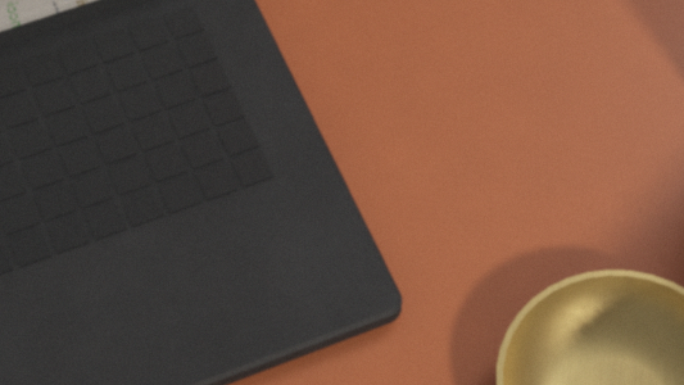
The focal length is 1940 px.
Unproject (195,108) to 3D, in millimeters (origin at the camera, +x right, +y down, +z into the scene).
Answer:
(-73, -42, 969)

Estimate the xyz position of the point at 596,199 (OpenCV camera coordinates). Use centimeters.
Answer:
(12.6, 0.3, 96.0)

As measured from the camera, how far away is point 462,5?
1019mm

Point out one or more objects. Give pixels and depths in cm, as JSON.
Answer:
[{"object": "laptop", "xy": [41, 170], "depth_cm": 95.0}]

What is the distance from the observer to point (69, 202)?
94.1cm

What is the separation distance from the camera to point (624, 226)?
3.125ft

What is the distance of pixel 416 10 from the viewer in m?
1.02

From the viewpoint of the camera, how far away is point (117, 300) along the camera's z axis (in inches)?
36.03

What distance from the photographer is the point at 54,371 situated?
2.940 feet

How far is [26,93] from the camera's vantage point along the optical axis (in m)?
0.97

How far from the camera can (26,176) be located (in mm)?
949
